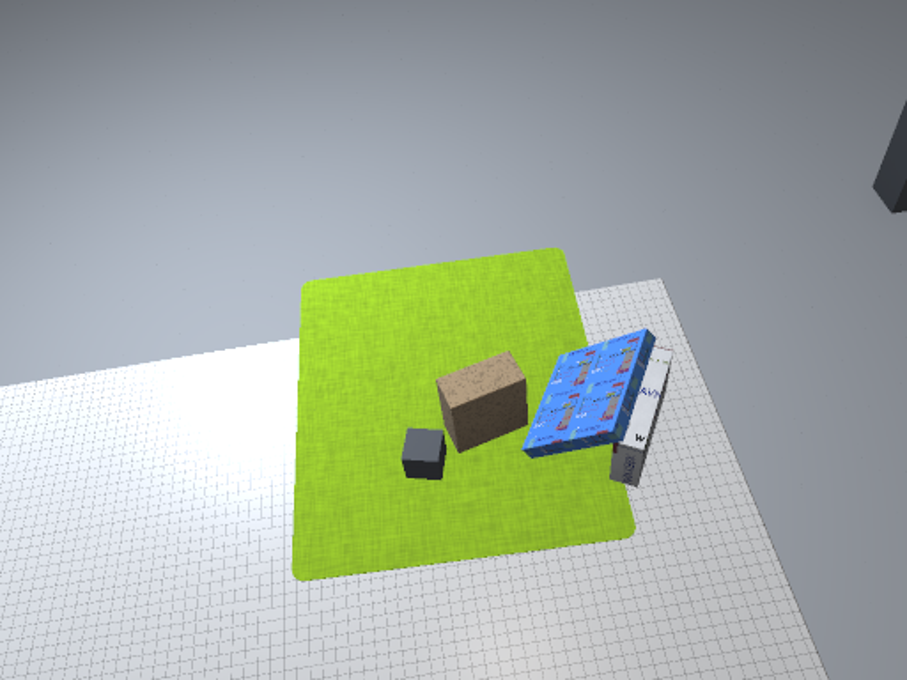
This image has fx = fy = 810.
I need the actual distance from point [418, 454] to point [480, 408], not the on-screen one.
8.3 centimetres
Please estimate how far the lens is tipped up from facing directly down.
40 degrees
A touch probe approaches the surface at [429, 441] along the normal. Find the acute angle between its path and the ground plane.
89 degrees
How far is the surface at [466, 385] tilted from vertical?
90 degrees
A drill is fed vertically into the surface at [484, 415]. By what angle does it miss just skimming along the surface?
0 degrees
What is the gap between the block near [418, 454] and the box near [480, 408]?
1.0 centimetres
